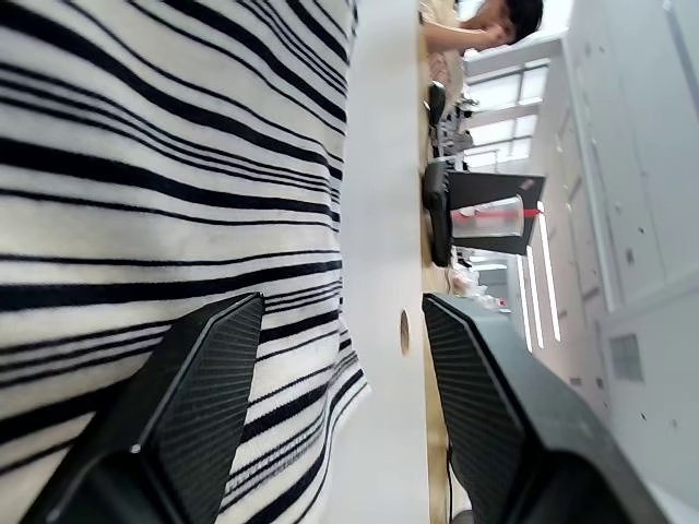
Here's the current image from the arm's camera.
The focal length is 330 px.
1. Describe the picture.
A sideways view shows two black ribbed gripper fingers near a black-and-white striped fabric on a white surface, with a person and a bright room with ceiling lights in the background.
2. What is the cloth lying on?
A white tabletop
3. What's the z-distance of the striped fabric near column 164, row 164 from the camera? Measure in mm. No need to be exact.
Around 86 millimeters
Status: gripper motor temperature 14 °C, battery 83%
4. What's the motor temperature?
14 °C
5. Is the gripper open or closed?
The gripper is open, with its two fingers apart.
